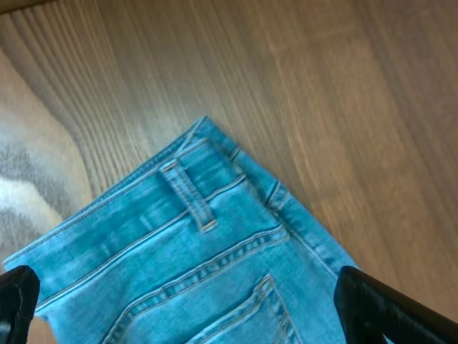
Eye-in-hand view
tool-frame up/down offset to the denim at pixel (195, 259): 0.10m down
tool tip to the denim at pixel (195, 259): 0.16m
